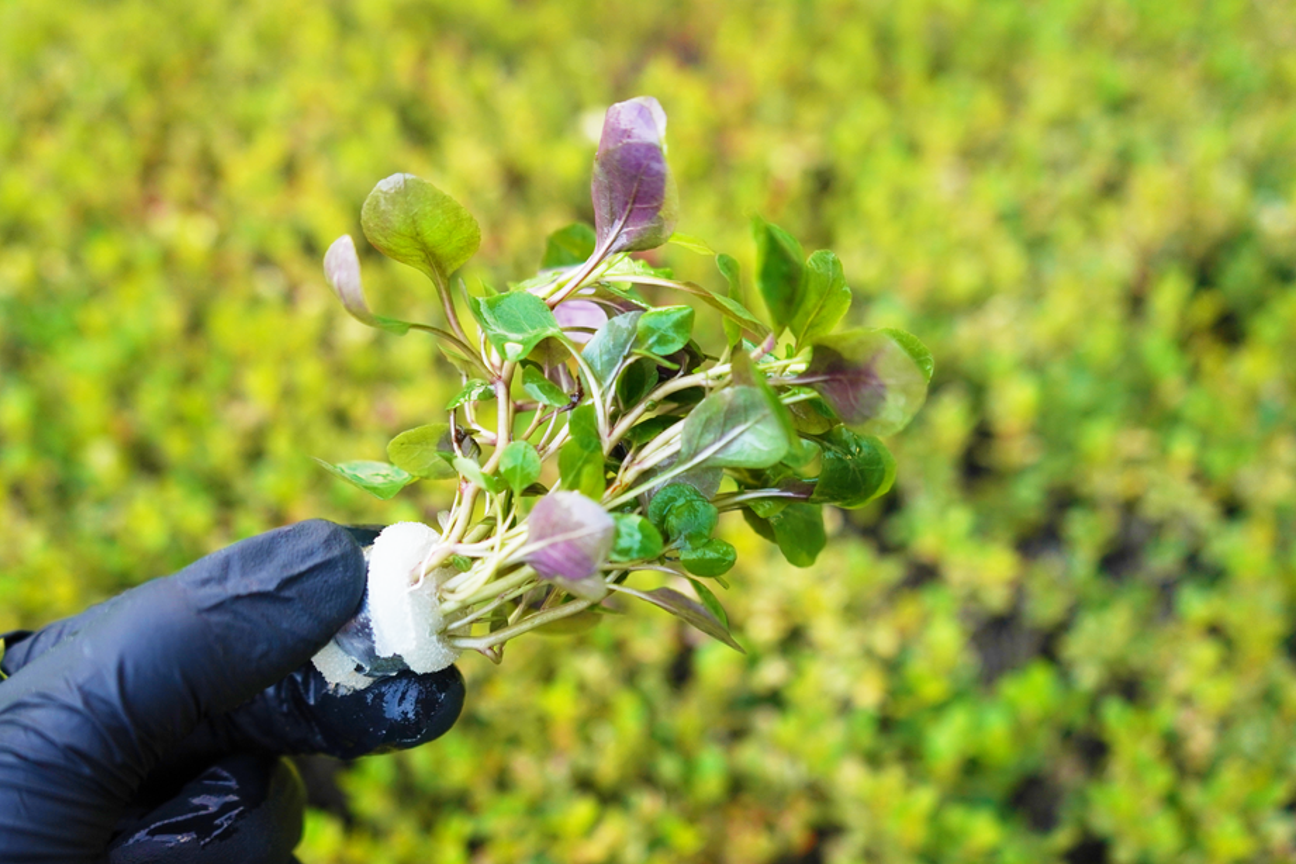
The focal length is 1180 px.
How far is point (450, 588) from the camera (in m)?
0.202
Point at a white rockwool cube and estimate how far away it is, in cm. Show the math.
Position in the image: (397, 608)
Edge pixels: (366, 685), (425, 525)
Apparent span = sqrt((425 - 366)^2 + (685 - 525)^2) = 171 px
Physical span ≈ 2.9 cm
Depth = focal length * physical span / apparent span = 1180 * 2.9 / 171 = 20.0 cm
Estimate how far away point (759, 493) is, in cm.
20.1
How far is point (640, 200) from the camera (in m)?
0.187
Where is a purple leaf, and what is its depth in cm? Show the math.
Position in the image: (632, 179)
Edge pixels: (631, 251), (633, 99)
Apparent span = sqrt((633 - 631)^2 + (251 - 99)^2) = 152 px
Physical span ≈ 2.4 cm
Depth = focal length * physical span / apparent span = 1180 * 2.4 / 152 = 18.6 cm
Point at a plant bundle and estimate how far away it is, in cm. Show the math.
Position in the image: (611, 417)
Edge pixels: (318, 660), (850, 297)
Apparent span = sqrt((850 - 318)^2 + (660 - 297)^2) = 644 px
Physical span ≈ 10.5 cm
Depth = focal length * physical span / apparent span = 1180 * 10.5 / 644 = 19.2 cm
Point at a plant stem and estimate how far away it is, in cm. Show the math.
Position in the image: (521, 626)
Edge pixels: (455, 646), (593, 602)
Apparent span = sqrt((593 - 455)^2 + (646 - 602)^2) = 145 px
Physical span ≈ 2.4 cm
Depth = focal length * physical span / apparent span = 1180 * 2.4 / 145 = 19.5 cm
